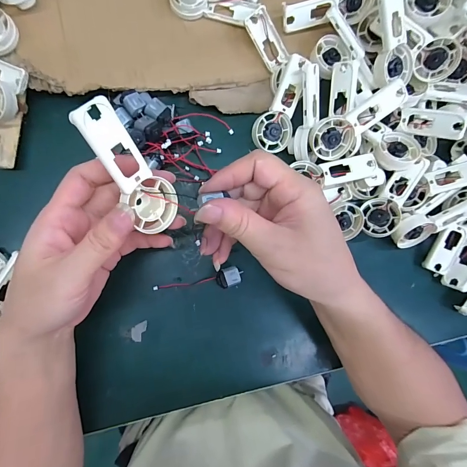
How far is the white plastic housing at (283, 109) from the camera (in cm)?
31.7
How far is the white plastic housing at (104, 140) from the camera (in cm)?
20.9
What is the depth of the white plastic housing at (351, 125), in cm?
30.4
